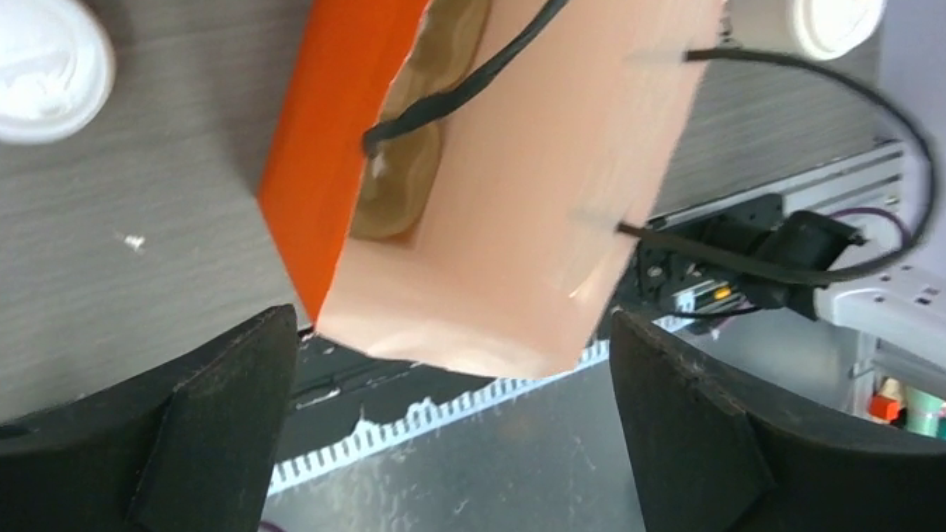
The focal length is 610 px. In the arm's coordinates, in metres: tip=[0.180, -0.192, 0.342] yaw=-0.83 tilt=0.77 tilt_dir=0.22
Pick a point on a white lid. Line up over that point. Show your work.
White lid: at (9, 55)
Going straight down, the gripper lands at: (271, 189)
Offset right in the image ≈ -0.135 m
Offset up in the image ≈ 0.081 m
Image right, in the arm's axes = (cos(yaw), sin(yaw)) = (cos(-0.83), sin(-0.83)) = (0.675, -0.738)
Image up, in the arm's axes = (-sin(yaw), cos(yaw)) = (0.738, 0.675)
Move = offset right × image right + offset up × image up = -0.135 × (0.675, -0.738) + 0.081 × (0.738, 0.675) = (-0.031, 0.154) m
Goal = tip + move = (0.180, -0.192) + (-0.031, 0.154) = (0.149, -0.038) m
Distance to move = √((-0.031)² + 0.154²) = 0.157 m
Lined up before moving (within 0.02 m)? 0.157 ≥ 0.02, so no
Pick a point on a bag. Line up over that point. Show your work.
Bag: at (504, 273)
Going straight down, the gripper lands at: (271, 189)
Offset right in the image ≈ 0.102 m
Offset up in the image ≈ -0.036 m
Image right, in the arm's axes = (cos(yaw), sin(yaw)) = (cos(-0.83), sin(-0.83)) = (0.675, -0.738)
Image up, in the arm's axes = (-sin(yaw), cos(yaw)) = (0.738, 0.675)
Move = offset right × image right + offset up × image up = 0.102 × (0.675, -0.738) + (-0.036) × (0.738, 0.675) = (0.042, -0.100) m
Goal = tip + move = (0.180, -0.192) + (0.042, -0.100) = (0.222, -0.292) m
Distance to move = √(0.042² + (-0.100)²) = 0.108 m
Lined up before moving (within 0.02 m)? 0.108 ≥ 0.02, so no
